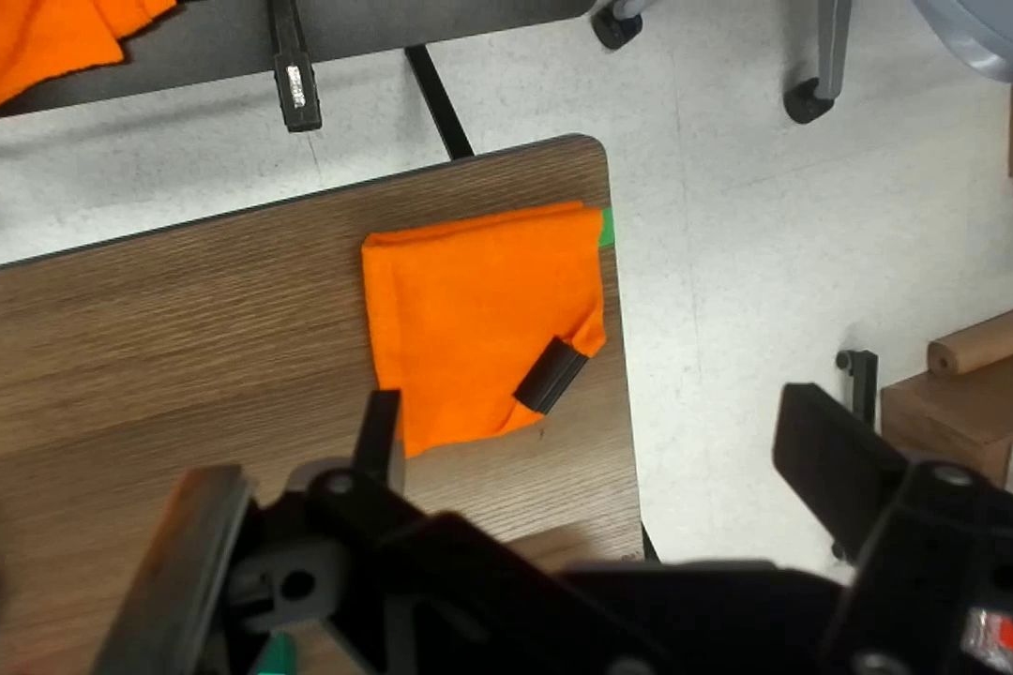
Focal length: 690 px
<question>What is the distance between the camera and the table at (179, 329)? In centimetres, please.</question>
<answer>40.8</answer>
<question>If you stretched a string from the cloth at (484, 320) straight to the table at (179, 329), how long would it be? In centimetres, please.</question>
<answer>18.5</answer>
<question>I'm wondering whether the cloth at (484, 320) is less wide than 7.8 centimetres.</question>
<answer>no</answer>
